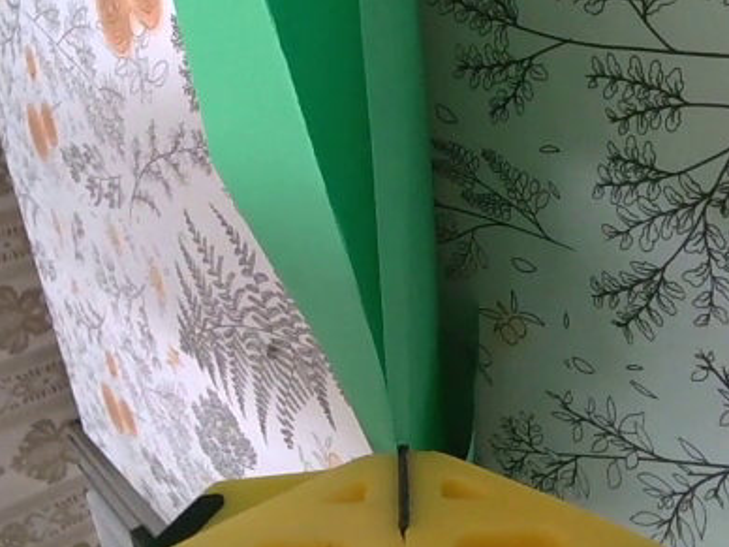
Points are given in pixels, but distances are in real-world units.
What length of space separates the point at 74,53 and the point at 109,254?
0.118 m

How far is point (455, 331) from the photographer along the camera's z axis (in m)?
0.182

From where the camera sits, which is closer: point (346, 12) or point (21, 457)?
point (346, 12)

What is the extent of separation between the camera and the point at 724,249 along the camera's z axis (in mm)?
116

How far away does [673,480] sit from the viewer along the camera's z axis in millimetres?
141

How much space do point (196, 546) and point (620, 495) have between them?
110 millimetres

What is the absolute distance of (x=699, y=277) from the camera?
0.121 meters

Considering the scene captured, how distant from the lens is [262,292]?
27.0 centimetres

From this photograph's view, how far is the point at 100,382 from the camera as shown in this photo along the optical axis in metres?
0.559

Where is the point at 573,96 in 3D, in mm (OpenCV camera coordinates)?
(38, -32, 130)

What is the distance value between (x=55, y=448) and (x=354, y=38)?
0.753 m

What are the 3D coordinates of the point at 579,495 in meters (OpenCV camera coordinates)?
(0.048, 0.049, 0.164)

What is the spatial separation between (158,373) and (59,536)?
1.515ft

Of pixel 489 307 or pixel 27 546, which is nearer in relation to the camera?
pixel 489 307

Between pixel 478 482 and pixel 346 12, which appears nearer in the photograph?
pixel 478 482

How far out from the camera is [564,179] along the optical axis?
13.8 cm

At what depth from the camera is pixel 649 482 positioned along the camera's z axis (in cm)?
14.6

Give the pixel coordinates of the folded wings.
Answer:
[333,96]
